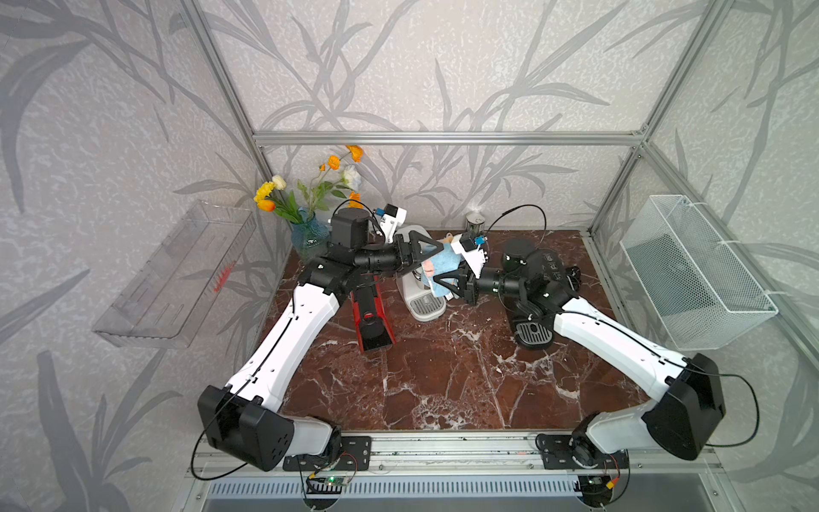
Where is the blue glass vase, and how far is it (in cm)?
(306, 235), 105.1 cm
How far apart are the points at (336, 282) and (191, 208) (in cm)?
50.1
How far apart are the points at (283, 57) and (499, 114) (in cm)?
60.2
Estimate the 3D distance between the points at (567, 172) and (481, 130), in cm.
34.8
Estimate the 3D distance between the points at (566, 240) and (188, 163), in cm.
119.9
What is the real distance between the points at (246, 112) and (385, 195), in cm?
48.2
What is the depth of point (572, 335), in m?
0.539
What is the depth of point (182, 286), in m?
0.730
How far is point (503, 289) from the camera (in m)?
0.628
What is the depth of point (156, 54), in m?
0.654
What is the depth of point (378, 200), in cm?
117.5
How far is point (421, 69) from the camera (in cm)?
83.8
